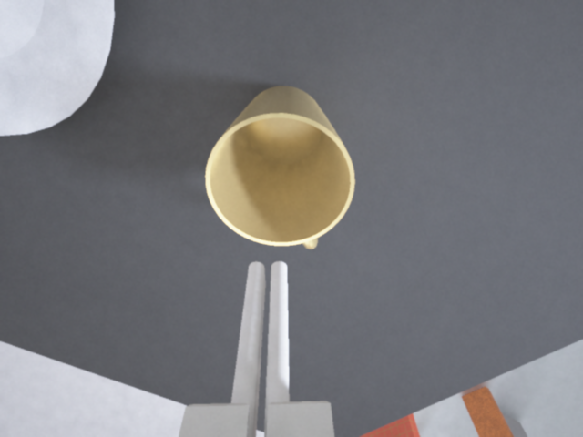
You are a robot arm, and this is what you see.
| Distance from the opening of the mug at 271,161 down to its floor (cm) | 11 |
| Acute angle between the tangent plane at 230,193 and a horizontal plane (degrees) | 86 |
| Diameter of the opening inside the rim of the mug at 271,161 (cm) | 9 |
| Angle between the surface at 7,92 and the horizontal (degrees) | 20 |
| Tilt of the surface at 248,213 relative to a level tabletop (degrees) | 86 |
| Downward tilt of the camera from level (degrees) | 56 |
